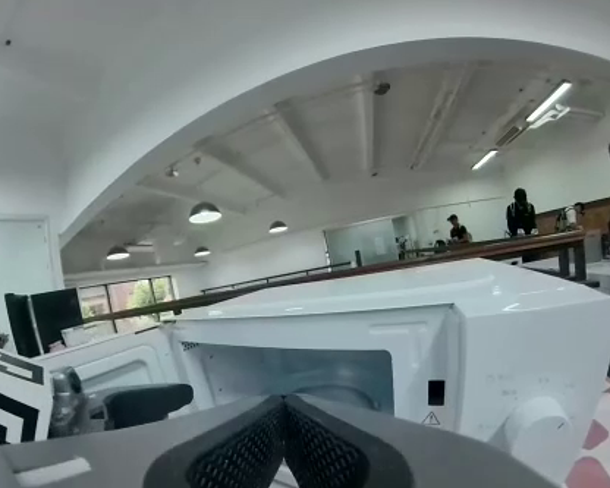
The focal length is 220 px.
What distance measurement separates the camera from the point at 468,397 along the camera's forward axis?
92 millimetres

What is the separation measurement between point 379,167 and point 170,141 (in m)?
5.427

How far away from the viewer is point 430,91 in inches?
119.82

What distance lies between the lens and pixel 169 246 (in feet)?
17.367

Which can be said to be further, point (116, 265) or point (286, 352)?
point (116, 265)

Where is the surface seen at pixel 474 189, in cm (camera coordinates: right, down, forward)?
(447.4, -155.4, 520.5)

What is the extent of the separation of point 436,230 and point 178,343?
248.89 inches

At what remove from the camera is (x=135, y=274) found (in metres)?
4.670

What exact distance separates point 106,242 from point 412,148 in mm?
7480

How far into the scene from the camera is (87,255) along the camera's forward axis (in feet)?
12.110

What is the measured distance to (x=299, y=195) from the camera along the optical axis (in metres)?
6.196

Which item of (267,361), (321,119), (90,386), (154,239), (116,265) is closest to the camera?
(90,386)

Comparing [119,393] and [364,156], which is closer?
[119,393]

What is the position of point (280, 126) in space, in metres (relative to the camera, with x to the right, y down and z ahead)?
(-0.372, -1.950, 3.517)

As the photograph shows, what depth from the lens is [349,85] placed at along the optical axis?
278.1 centimetres

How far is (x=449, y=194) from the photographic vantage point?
17.629 ft

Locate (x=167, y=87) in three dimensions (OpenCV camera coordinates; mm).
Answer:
(-1011, -1253, 1382)

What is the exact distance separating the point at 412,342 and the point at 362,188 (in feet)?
20.174

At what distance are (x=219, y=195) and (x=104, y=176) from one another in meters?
3.504

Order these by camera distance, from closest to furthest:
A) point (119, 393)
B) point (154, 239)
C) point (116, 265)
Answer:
point (119, 393) < point (116, 265) < point (154, 239)

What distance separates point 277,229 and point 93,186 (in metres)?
4.361

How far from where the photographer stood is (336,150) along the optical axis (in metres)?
4.872
